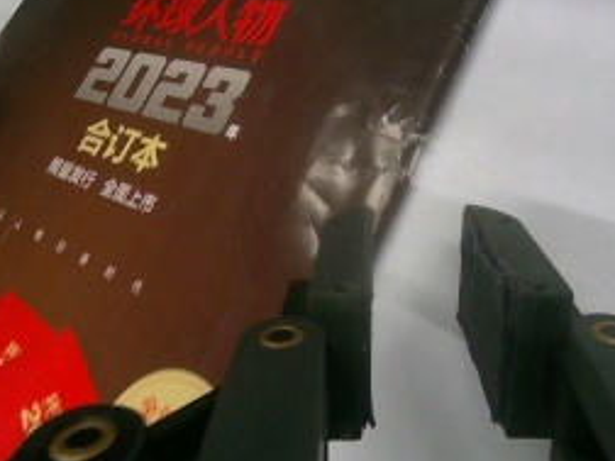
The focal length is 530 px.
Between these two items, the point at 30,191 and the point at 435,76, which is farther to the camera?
the point at 30,191

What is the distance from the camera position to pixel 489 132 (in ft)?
0.404

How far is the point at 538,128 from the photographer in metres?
0.117

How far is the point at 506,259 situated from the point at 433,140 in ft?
0.203

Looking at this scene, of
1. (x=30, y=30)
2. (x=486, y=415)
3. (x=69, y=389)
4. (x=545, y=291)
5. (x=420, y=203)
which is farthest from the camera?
(x=30, y=30)

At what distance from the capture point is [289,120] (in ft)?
0.493

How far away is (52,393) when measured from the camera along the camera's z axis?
156mm

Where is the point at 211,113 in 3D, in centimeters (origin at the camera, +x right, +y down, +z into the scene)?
(-2.9, -3.6, 16.7)

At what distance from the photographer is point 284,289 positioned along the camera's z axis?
0.133 meters

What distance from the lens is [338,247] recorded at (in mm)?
85

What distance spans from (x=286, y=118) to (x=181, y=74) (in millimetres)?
50

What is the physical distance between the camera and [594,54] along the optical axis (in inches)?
4.59

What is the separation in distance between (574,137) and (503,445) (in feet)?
0.220

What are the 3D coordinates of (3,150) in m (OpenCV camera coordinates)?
(-0.114, -0.031, 0.214)

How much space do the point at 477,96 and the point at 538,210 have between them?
35mm

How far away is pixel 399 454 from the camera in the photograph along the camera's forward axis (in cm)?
10.8

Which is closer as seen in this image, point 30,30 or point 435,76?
point 435,76

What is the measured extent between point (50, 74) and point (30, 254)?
0.078 meters

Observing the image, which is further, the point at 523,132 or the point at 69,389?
the point at 69,389

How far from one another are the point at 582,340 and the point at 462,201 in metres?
0.060

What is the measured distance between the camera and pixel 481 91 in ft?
0.419

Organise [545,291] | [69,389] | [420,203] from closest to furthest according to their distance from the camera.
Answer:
[545,291] < [420,203] < [69,389]

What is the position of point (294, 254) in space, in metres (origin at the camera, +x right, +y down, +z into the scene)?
(-0.003, 0.006, 0.134)
